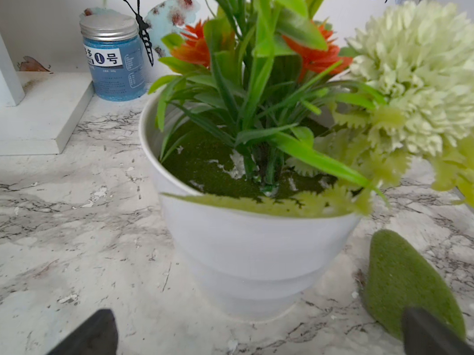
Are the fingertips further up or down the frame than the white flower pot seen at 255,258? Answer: down
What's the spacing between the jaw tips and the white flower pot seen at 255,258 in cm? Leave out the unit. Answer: 3.4
